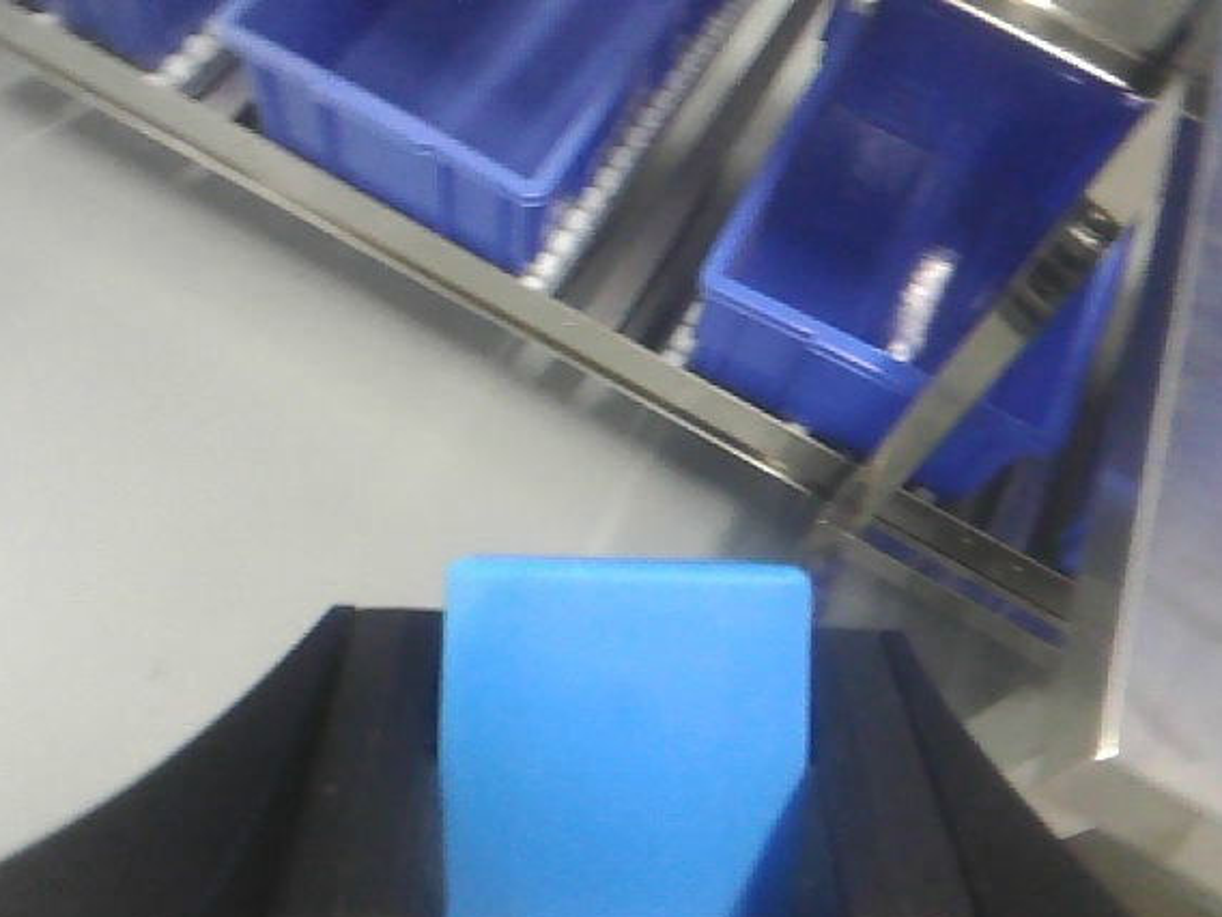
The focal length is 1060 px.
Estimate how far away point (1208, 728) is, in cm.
32.9
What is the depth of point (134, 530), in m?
1.060
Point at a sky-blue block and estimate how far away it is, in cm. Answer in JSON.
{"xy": [624, 698], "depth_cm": 10.3}
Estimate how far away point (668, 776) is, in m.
0.104
